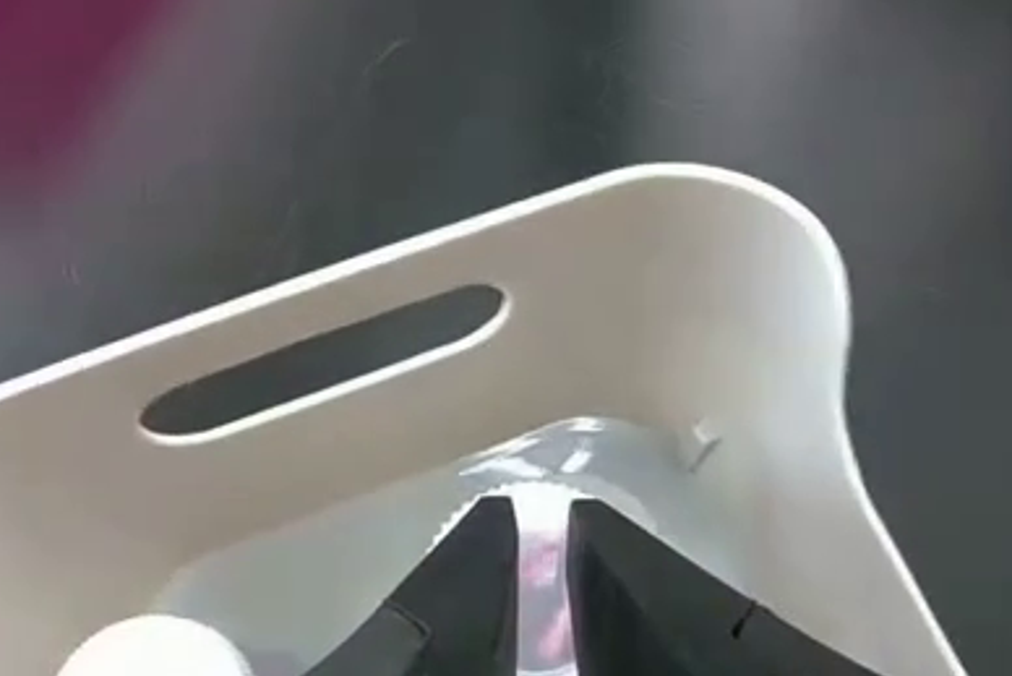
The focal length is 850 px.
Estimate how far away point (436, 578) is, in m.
0.080
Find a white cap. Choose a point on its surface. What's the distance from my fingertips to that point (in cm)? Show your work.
Where the fingertips would meet: pixel (544, 534), depth ≈ 11.0 cm
White cap: pixel (155, 664), depth ≈ 11.0 cm
Forward = object depth - fingertip depth = 11.0 - 11.0 = 0.0 cm
Right of the fingertips ≈ -5.1 cm
Down from the fingertips ≈ 1.7 cm
Total distance = √(forward² + right² + down²) = √(0.0² + (-5.1)² + 1.7²) = 5.4 cm
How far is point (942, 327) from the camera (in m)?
0.191
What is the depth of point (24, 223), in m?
0.210
